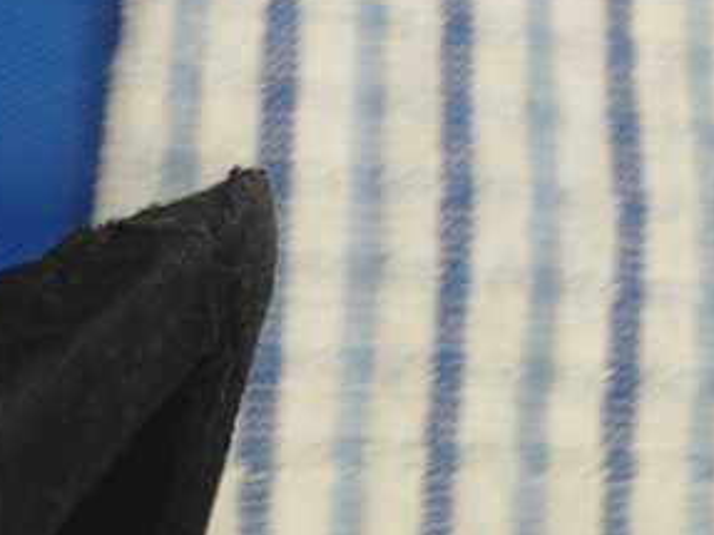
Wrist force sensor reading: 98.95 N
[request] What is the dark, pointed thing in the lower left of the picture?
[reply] It looks like a black gripper finger or a piece of dark material with a pointed tip.
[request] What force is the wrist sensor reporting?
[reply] The wrist sensor is reporting 98.95 N.
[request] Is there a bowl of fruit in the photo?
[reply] No, there is no bowl of fruit in view.
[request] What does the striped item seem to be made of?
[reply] Woven fabric
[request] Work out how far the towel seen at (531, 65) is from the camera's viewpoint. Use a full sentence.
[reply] Seen from the camera, the towel seen at (531, 65) lies at a depth of 25.0 centimeters.
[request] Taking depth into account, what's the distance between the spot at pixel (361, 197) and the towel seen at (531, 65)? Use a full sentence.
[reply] The distance from the spot at pixel (361, 197) to the towel seen at (531, 65) is 3.5 centimeters.
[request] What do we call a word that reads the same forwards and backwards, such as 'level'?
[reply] A word that reads the same in both directions is called a palindrome.
